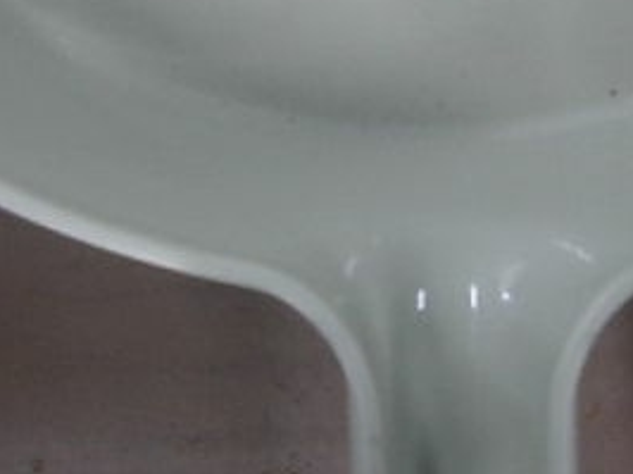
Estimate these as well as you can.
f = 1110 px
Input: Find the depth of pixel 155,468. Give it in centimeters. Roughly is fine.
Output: 30
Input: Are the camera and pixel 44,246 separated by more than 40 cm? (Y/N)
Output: N.
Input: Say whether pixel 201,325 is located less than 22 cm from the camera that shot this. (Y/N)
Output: N.
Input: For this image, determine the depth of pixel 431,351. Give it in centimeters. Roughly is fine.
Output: 16
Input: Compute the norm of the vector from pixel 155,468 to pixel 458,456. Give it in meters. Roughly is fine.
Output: 0.16
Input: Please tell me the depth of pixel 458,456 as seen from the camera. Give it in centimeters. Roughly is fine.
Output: 15
